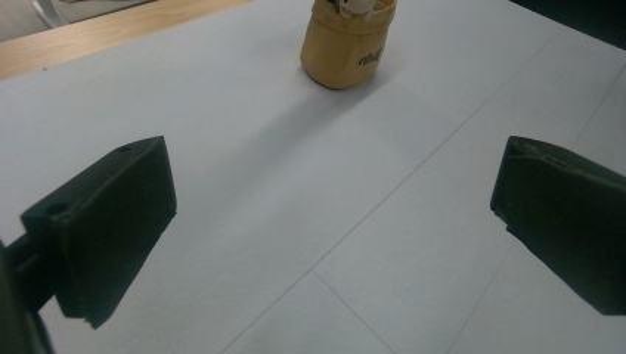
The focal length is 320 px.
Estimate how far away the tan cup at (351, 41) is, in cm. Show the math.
Physical span ≈ 7.5 cm
Edges: (307, 30), (383, 49)
Span in the image = √((383 − 307)² + (49 − 30)²) = 78 px
Distance = focal length × physical span ÷ span in the image = 320 × 7.5 ÷ 78 = 30.8 cm
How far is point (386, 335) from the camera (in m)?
0.192
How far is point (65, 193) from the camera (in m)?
0.059
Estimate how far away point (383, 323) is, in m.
0.196
